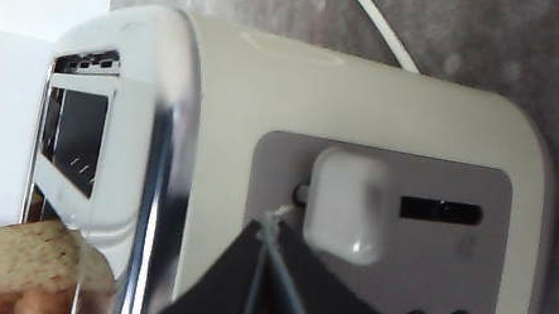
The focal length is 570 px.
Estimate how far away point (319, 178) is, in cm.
17.2
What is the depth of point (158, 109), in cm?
16.2
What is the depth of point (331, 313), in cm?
8.8
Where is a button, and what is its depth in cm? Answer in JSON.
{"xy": [350, 204], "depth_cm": 16.1}
